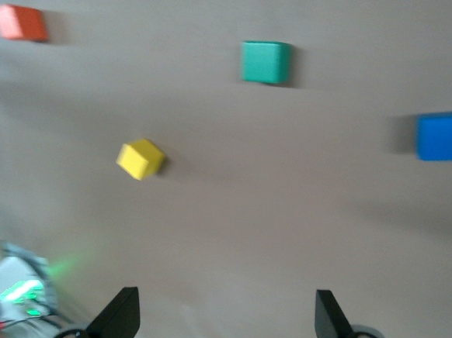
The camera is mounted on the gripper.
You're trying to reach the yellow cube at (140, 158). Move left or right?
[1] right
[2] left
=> [2]
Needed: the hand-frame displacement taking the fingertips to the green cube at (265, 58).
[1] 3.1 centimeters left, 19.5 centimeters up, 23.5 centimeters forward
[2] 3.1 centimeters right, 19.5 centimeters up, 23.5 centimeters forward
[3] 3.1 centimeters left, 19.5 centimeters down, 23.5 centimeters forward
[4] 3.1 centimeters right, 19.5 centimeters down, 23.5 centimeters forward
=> [2]
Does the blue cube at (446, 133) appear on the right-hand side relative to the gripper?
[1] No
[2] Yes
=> [2]
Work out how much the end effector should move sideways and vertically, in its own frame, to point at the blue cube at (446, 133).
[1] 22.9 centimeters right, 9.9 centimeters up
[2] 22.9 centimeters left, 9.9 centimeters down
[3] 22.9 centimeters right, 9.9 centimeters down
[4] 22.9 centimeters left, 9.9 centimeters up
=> [1]
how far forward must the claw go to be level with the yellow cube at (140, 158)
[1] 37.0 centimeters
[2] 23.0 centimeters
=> [1]
